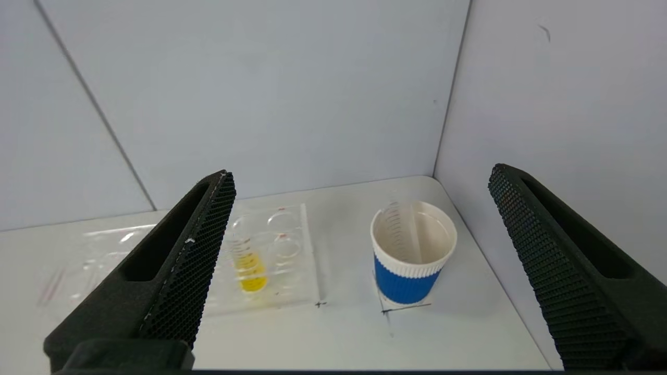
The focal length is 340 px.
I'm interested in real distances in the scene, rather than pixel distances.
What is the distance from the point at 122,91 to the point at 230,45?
0.123 metres

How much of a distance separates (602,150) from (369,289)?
243 millimetres

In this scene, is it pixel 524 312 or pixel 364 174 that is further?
pixel 364 174

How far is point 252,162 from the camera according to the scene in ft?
1.435

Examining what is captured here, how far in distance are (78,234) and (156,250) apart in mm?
454

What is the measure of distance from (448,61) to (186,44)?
0.283 metres

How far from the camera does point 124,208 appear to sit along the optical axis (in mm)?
452

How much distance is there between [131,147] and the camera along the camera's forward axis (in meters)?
0.392

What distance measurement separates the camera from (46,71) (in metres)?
0.322

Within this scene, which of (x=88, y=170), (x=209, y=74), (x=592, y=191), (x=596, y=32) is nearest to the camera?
(x=596, y=32)

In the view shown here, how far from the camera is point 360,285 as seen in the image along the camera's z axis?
374 mm

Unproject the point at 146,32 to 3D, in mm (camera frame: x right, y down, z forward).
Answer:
(-178, -150, 315)

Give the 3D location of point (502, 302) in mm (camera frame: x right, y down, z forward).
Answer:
(175, 117, 356)

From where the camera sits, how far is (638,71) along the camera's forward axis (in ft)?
0.645

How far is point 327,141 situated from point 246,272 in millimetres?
195

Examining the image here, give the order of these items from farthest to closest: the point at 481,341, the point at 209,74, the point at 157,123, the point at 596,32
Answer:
the point at 157,123
the point at 209,74
the point at 481,341
the point at 596,32

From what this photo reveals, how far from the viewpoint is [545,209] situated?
0.097 m

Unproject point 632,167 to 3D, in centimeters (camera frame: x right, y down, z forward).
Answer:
(18.4, -1.5, 20.9)

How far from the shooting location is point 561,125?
10.16 inches

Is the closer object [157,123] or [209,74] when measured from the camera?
[209,74]

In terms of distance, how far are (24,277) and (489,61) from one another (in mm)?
566

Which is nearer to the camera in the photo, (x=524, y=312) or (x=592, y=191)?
(x=592, y=191)

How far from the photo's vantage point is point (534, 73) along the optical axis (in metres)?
0.278
